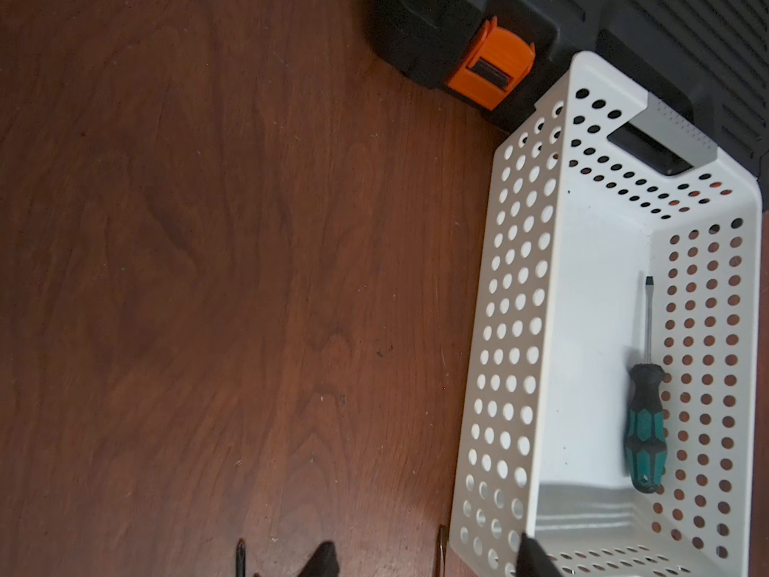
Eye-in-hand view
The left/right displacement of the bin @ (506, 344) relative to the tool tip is 4.7cm to the right.
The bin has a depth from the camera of 22.1cm.
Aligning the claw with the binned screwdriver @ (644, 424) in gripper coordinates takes 18.0cm to the right and 10.8cm down.
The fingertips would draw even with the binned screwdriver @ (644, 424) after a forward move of 18.3cm.
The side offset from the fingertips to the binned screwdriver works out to 18.0cm to the right.
